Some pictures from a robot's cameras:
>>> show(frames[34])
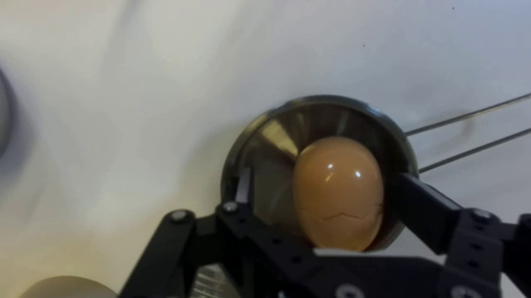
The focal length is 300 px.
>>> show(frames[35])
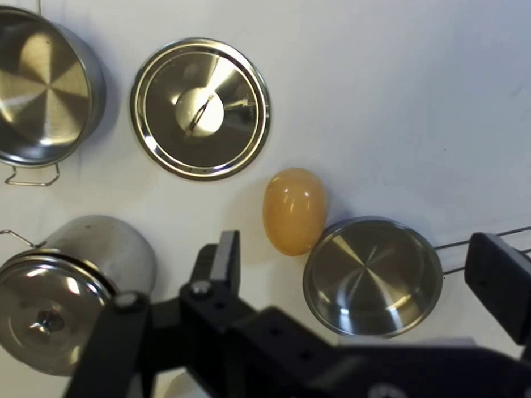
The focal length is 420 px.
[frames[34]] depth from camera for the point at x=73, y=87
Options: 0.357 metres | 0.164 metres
0.164 metres

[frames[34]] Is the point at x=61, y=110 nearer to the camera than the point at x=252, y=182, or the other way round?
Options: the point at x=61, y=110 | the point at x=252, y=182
the point at x=252, y=182

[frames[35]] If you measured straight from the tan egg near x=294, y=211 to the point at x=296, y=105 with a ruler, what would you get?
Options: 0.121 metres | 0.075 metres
0.075 metres

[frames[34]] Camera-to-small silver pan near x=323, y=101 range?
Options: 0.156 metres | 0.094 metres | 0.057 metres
0.156 metres

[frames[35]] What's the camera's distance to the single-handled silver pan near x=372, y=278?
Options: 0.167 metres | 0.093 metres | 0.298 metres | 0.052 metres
0.298 metres

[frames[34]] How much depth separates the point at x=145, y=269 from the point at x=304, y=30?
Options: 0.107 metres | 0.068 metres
0.068 metres

